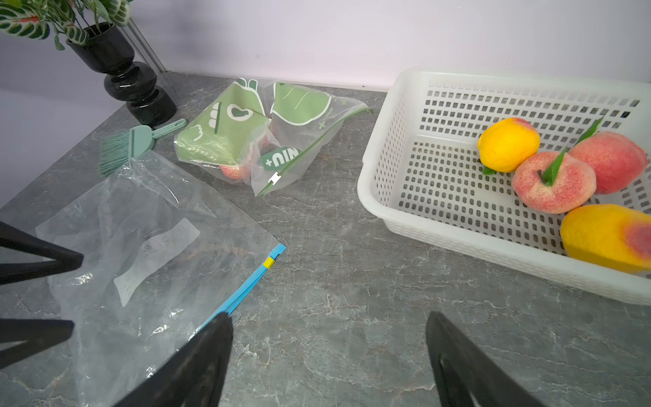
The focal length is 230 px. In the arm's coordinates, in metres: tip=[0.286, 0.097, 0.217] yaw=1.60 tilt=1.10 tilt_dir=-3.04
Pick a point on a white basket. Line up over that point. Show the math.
White basket: pixel (405, 141)
Where the gripper would land: (353, 358)
Offset right in the picture ≈ 0.109 m
Offset up in the picture ≈ 0.295 m
Picture right, in the arm's axes = (cos(yaw), sin(yaw)) = (cos(1.60), sin(1.60)) = (-0.029, 1.000)
Picture up, in the arm's axes = (-sin(yaw), cos(yaw)) = (-1.000, -0.029)
Move = offset right × picture right + offset up × picture up = 0.109 × (-0.029, 1.000) + 0.295 × (-1.000, -0.029) = (-0.298, 0.100) m
Goal = tip + move = (0.286, 0.097) + (-0.298, 0.100) = (-0.012, 0.197) m
Distance to move = √((-0.298)² + 0.100²) = 0.314 m
Lined up before moving (within 0.02 m)? 0.314 ≥ 0.02, so no
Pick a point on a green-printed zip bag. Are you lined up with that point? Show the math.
Green-printed zip bag: pixel (246, 137)
Where the gripper would land: (353, 358)
Offset right in the picture ≈ -0.156 m
Offset up in the picture ≈ 0.283 m
Picture right, in the arm's axes = (cos(yaw), sin(yaw)) = (cos(1.60), sin(1.60)) = (-0.029, 1.000)
Picture up, in the arm's axes = (-sin(yaw), cos(yaw)) = (-1.000, -0.029)
Move = offset right × picture right + offset up × picture up = -0.156 × (-0.029, 1.000) + 0.283 × (-1.000, -0.029) = (-0.278, -0.164) m
Goal = tip + move = (0.286, 0.097) + (-0.278, -0.164) = (0.008, -0.067) m
Distance to move = √((-0.278)² + (-0.164)²) = 0.323 m
Lined up (within 0.02 m)? 0.323 ≥ 0.02, so no
